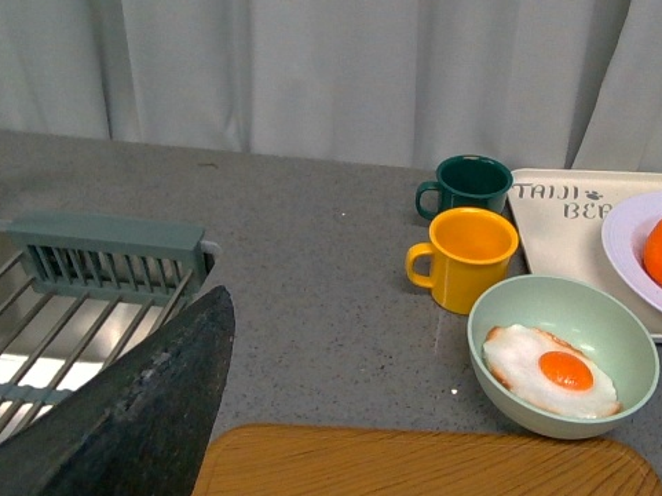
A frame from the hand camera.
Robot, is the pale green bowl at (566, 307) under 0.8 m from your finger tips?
Yes.
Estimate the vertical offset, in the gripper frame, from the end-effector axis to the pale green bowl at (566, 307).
0.226 m down.
